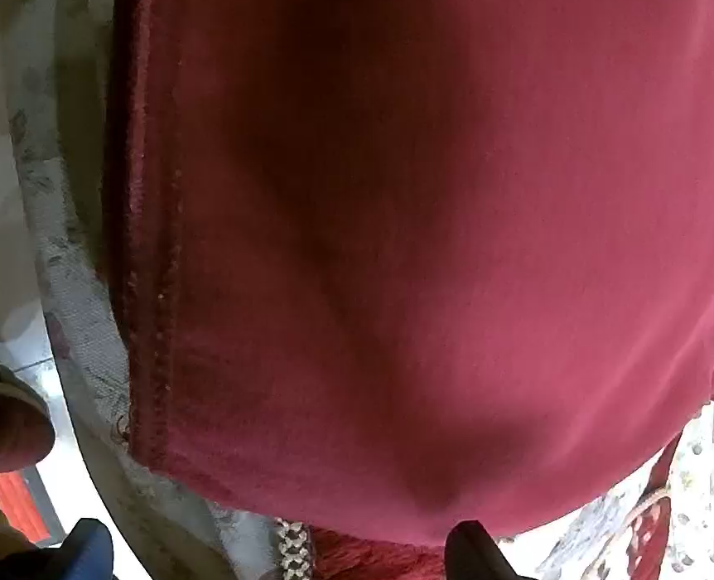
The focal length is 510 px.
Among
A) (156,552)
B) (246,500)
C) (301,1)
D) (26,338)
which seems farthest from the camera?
(26,338)

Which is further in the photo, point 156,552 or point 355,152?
point 156,552

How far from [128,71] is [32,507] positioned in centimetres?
59.8

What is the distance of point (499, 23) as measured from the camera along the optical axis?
0.08 m

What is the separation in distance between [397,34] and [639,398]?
13.7 centimetres

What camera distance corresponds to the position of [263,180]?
0.257 feet

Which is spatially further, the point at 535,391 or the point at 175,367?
the point at 535,391

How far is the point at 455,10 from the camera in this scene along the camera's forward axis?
0.254 feet

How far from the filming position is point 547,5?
3.24 inches

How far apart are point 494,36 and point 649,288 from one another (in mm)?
86

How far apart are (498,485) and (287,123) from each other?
0.10 meters

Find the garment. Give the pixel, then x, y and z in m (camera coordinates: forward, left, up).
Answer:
(454, 149), at (0.086, -0.017, 0.025)

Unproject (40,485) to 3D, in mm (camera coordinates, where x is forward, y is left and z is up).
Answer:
(471, 364, -216)

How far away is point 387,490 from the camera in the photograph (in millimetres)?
107

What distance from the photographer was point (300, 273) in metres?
0.08

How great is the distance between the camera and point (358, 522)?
11.0cm

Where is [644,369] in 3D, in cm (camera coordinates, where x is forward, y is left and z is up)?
(14.7, -9.5, -2.1)

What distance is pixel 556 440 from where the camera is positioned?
0.13 m
